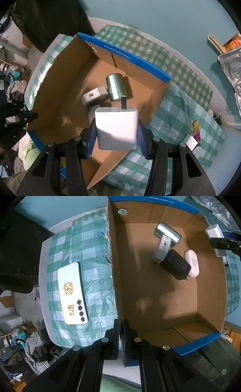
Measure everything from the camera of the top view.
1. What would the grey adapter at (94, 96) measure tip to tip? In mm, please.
66 mm.
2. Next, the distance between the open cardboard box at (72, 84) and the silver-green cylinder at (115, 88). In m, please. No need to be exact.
0.15 m.
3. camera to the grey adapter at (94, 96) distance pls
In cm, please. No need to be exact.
20 cm.
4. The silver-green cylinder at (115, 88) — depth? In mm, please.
212 mm.
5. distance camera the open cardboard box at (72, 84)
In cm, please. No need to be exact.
27 cm.
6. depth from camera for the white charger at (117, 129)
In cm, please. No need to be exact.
10 cm.
